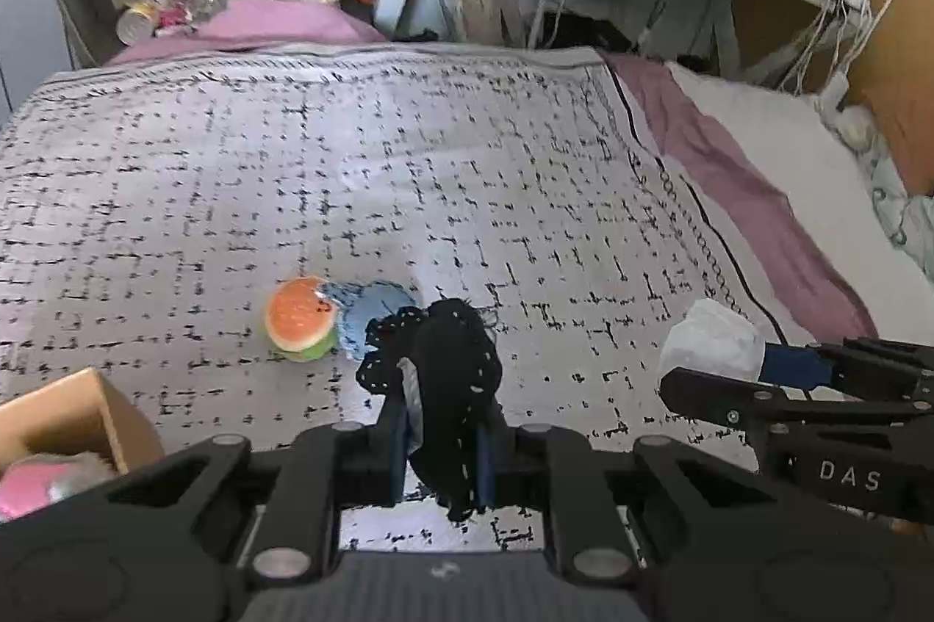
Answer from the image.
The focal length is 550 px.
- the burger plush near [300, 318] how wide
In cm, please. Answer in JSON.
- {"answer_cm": 4.6}
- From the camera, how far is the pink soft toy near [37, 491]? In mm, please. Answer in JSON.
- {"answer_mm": 190}
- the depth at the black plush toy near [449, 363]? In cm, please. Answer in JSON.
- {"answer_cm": 13.0}
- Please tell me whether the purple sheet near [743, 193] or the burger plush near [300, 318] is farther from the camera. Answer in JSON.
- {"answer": "purple sheet"}
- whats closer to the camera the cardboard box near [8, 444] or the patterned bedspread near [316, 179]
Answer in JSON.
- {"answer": "cardboard box"}
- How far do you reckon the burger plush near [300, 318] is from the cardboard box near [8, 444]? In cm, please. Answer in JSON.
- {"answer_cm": 20.2}
